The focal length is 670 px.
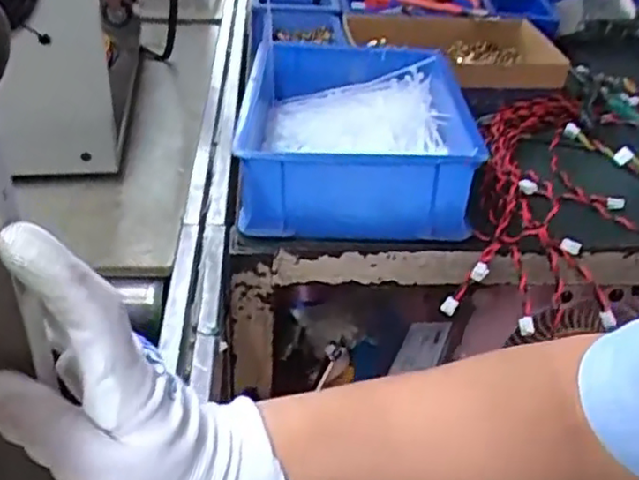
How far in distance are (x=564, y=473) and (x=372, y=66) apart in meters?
0.533

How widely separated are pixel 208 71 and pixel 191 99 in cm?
10.5

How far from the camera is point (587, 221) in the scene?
2.090 feet

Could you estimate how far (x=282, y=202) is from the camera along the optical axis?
554 millimetres

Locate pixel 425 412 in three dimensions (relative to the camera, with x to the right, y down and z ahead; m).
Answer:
(0.055, 0.089, 0.347)

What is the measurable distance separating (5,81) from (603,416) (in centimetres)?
54.4

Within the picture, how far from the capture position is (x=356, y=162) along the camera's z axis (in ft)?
1.739

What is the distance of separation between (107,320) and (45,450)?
6.1cm

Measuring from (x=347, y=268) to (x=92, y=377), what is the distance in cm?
34.1

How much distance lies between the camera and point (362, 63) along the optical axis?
30.85 inches

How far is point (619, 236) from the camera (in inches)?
24.50

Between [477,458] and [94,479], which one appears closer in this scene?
[94,479]

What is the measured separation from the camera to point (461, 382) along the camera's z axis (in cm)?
36.2

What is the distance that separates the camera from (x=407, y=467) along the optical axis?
0.339 m

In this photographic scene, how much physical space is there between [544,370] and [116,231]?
1.409 feet

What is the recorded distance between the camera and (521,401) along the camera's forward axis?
13.93 inches

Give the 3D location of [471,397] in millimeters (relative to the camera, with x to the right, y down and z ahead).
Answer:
(80, 83, 354)

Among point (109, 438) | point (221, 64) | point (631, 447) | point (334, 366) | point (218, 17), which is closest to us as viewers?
point (109, 438)

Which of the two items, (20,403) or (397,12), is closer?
(20,403)

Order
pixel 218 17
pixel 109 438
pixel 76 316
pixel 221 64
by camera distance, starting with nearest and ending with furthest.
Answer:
1. pixel 76 316
2. pixel 109 438
3. pixel 221 64
4. pixel 218 17

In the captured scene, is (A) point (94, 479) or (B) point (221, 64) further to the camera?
(B) point (221, 64)

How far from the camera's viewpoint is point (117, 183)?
0.676m

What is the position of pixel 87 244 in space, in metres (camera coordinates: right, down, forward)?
(-0.216, 0.005, 0.625)
